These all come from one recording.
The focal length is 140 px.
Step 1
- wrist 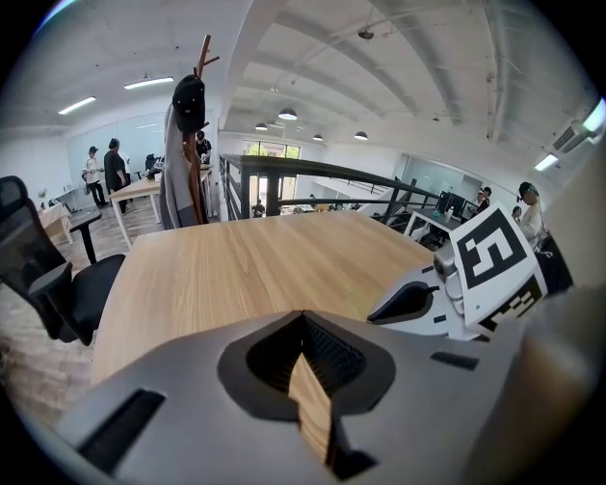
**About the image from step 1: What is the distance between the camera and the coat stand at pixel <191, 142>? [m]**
approx. 0.534 m

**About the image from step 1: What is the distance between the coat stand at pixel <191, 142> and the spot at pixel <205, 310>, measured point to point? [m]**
approx. 0.802 m

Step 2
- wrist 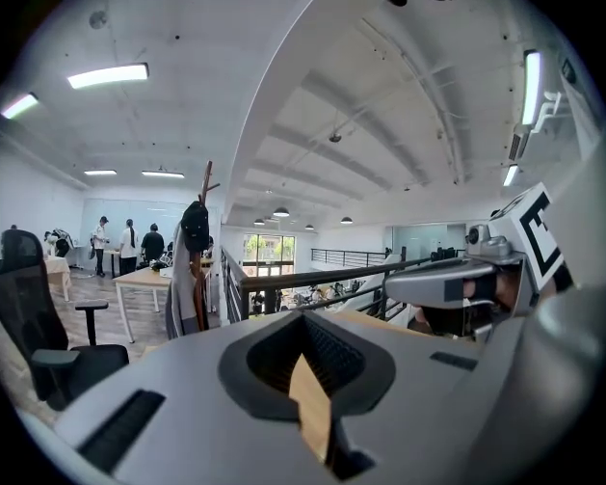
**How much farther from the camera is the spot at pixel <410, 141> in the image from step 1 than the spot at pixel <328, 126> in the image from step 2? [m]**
1.253 m

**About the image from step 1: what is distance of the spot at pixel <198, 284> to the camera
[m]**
approx. 0.285 m

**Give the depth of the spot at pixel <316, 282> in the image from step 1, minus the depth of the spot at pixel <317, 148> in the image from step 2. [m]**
-2.881 m

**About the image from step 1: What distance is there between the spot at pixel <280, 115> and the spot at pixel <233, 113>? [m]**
approx. 2.989 m

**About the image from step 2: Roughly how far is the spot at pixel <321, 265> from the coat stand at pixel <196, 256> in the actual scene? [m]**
approx. 5.871 m

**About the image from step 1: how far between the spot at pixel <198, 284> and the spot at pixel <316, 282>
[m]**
approx. 0.282 m

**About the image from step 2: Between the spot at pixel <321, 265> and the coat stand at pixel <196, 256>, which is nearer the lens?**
the coat stand at pixel <196, 256>

